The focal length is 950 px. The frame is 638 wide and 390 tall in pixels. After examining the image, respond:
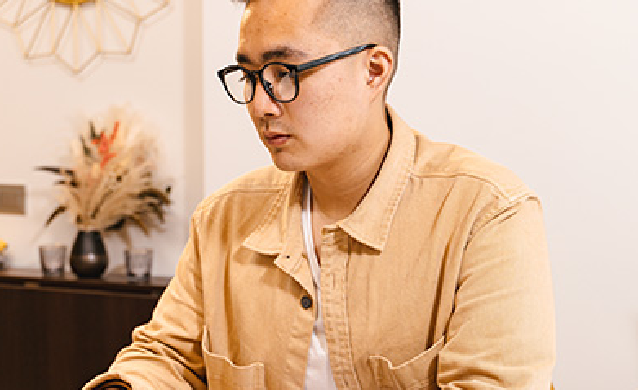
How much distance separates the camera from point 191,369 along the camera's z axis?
1657 millimetres

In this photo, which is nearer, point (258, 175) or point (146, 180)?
point (258, 175)

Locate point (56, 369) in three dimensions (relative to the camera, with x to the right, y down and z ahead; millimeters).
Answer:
(-869, 577, 3120)

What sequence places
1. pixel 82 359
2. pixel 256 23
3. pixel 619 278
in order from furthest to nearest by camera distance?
1. pixel 82 359
2. pixel 619 278
3. pixel 256 23

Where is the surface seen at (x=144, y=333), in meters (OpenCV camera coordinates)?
(-0.30, 0.24, 1.65)

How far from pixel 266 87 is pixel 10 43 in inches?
94.7

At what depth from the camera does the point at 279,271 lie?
61.3 inches

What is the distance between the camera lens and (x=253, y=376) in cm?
156

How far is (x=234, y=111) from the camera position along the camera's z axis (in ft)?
9.40

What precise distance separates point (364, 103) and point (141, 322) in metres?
1.66

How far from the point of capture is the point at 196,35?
3.23m

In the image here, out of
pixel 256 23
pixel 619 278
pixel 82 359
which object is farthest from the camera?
pixel 82 359

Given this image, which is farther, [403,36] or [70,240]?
[70,240]

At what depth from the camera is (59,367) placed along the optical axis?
311cm

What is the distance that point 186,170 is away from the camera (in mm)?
3269

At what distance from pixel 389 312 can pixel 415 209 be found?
0.17m

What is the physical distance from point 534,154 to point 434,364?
1.23 meters

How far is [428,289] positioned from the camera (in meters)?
1.46

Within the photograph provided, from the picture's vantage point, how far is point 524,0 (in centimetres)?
253

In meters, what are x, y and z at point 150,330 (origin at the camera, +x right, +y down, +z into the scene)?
(-0.29, 0.24, 1.65)

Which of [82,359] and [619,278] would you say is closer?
[619,278]

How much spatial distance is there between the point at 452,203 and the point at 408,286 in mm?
145

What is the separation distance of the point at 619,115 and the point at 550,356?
130cm
